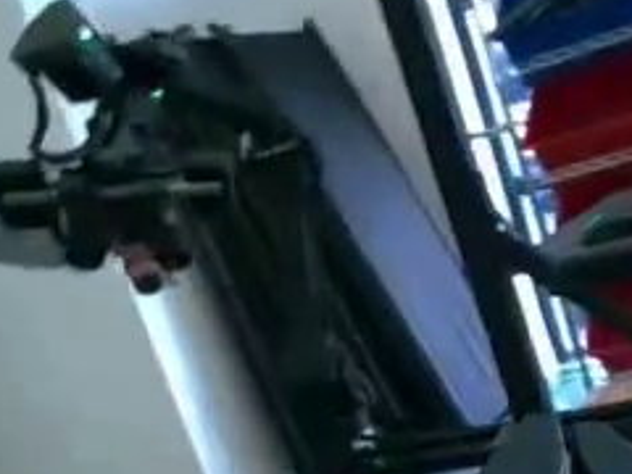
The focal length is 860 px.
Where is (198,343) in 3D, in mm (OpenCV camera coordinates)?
(-404, 388, 3192)

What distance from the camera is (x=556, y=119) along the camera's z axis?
8.480ft

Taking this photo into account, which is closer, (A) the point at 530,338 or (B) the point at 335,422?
(A) the point at 530,338

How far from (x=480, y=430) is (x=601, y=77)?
184.1cm

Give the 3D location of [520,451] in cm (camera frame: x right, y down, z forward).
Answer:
(2.2, 2.3, 8.8)

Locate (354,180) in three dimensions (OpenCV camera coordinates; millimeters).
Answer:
(149, -200, 3134)

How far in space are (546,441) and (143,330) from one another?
9.898ft

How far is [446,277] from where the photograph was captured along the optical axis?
317.2cm

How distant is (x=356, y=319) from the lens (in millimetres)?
3019

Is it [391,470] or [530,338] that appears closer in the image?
[530,338]

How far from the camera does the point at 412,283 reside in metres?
3.050

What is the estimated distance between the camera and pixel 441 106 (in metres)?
0.795

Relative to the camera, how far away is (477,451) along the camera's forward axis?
892mm

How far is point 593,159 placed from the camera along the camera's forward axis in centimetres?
254.3

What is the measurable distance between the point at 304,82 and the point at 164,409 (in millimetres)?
1263

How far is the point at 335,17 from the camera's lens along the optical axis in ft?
11.019

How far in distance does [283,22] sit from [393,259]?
100.6 centimetres

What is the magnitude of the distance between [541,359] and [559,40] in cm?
187.2

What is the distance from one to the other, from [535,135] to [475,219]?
1.922 meters

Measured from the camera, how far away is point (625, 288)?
3.891ft
